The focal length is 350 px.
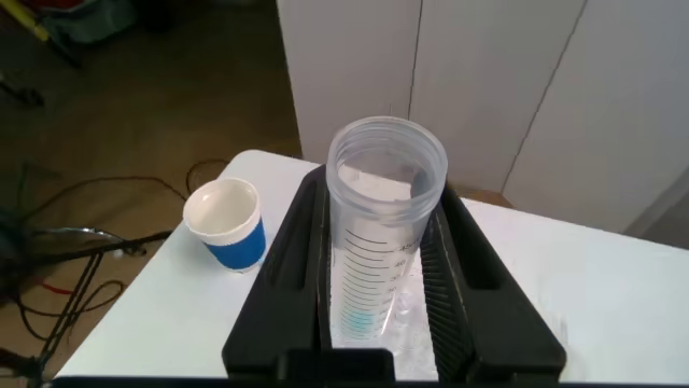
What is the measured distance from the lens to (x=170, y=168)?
1691 mm

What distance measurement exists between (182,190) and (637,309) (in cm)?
160.8

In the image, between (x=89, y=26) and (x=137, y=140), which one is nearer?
(x=137, y=140)

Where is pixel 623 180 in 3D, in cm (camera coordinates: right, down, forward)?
(73.6, -3.2, 88.7)

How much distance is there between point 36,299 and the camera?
124.4cm

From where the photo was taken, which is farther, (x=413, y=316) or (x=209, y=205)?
(x=209, y=205)

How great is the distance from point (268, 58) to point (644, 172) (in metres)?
2.091

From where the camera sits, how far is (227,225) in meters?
0.368

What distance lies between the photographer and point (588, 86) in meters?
0.882

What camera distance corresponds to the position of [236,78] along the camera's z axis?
2183 mm

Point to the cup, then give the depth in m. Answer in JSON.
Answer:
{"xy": [226, 221], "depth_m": 0.369}

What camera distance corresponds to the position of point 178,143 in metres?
1.807

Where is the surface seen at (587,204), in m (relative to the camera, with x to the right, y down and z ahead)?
(0.726, 0.033, 1.005)

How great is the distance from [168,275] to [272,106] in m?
1.678

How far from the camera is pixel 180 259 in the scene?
0.427 metres

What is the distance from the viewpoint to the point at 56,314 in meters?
1.204

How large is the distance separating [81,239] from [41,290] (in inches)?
8.64

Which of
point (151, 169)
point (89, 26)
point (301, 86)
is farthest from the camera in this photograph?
point (89, 26)
